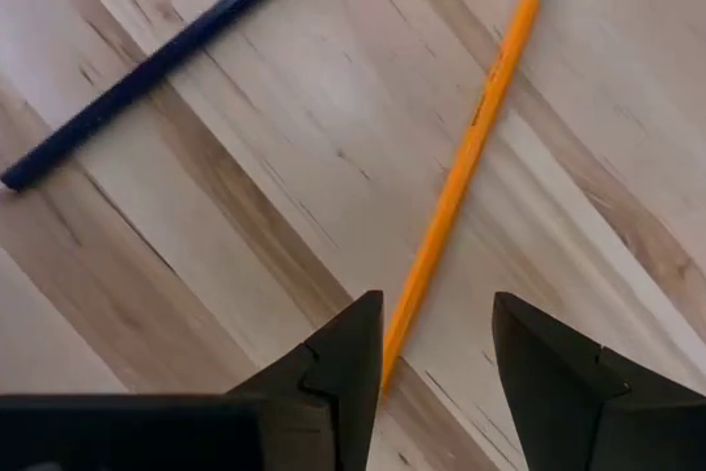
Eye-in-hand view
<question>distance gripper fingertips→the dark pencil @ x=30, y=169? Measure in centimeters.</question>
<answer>~16.0 centimeters</answer>
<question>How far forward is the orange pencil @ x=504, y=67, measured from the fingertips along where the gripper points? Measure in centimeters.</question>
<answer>~6.5 centimeters</answer>
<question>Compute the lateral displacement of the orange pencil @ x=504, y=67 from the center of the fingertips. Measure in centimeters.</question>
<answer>2.4 centimeters right</answer>
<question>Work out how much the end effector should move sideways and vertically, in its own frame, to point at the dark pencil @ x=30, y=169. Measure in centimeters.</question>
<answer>14.8 centimeters left and 2.7 centimeters up</answer>
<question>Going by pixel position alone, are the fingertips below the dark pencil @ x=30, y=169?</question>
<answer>yes</answer>
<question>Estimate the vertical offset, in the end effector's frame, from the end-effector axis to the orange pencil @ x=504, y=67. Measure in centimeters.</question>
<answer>6.2 centimeters up</answer>
